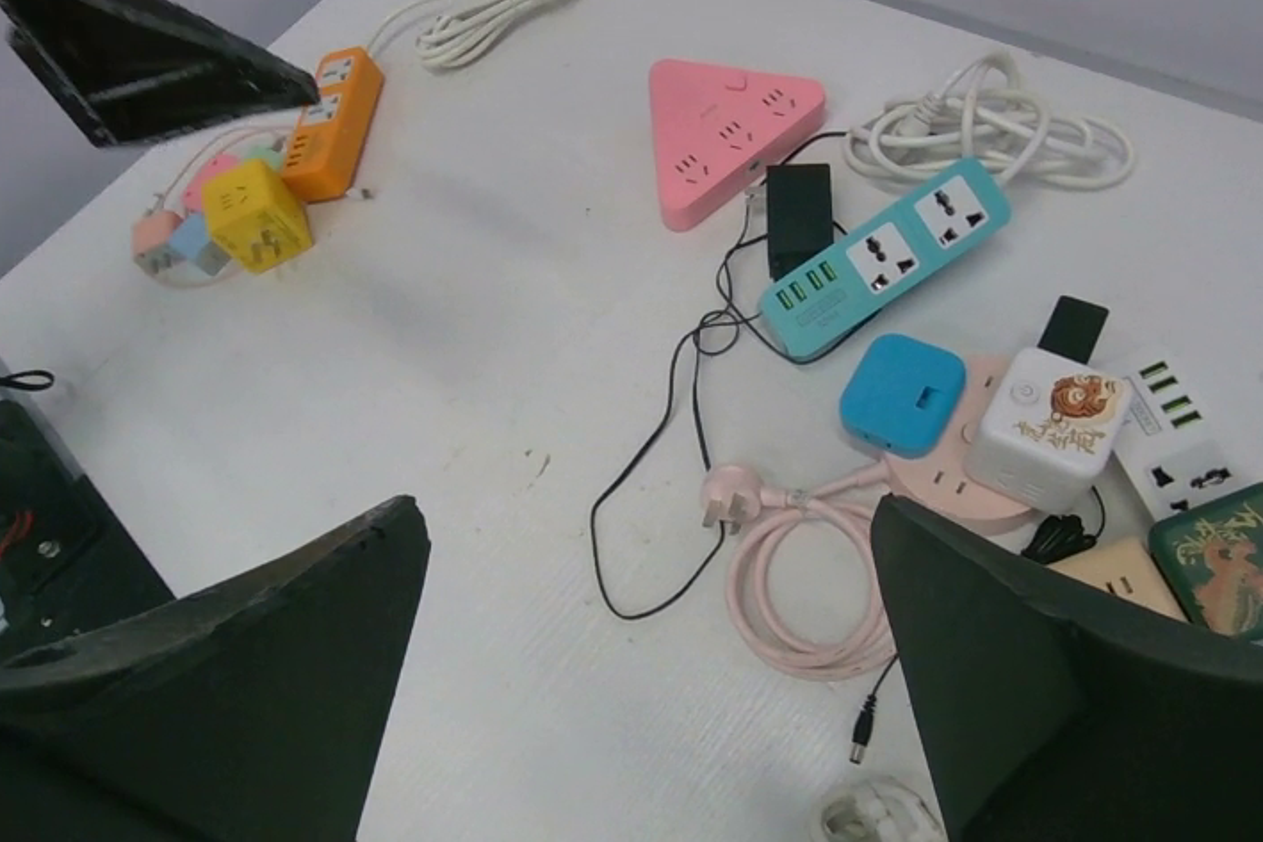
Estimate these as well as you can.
[request] From the camera's view, to reach the orange socket strip at (328, 134), which way must the teal power strip at (937, 223) travel horizontally?
[reply] Left
[request] Is the 0.93 inches opening of the gripper too small for the teal power strip at (937, 223)? True or false?
[reply] True
